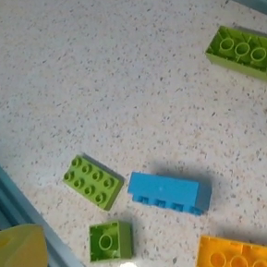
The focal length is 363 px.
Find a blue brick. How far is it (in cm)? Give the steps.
Pixel: (171, 191)
Endpoints: (127, 189), (210, 198)
Apparent size = √((210 − 127)² + (198 − 189)²) = 83 px
Actual size ≈ 7.0 cm
Distance from the camera = focal length × actual size ÷ apparent size = 363 × 7.0 ÷ 83 = 30.6 cm
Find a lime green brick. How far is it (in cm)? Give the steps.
Pixel: (245, 53)
Endpoints: (240, 72), (253, 31)
Apparent size = √((253 − 240)² + (72 − 31)²) = 43 px
Actual size ≈ 3.8 cm
Distance from the camera = focal length × actual size ÷ apparent size = 363 × 3.8 ÷ 43 = 32.1 cm
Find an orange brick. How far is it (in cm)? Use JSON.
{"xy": [233, 264], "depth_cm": 26.1}
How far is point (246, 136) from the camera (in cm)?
31.3
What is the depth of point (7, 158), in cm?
43.9
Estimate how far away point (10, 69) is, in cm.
50.5
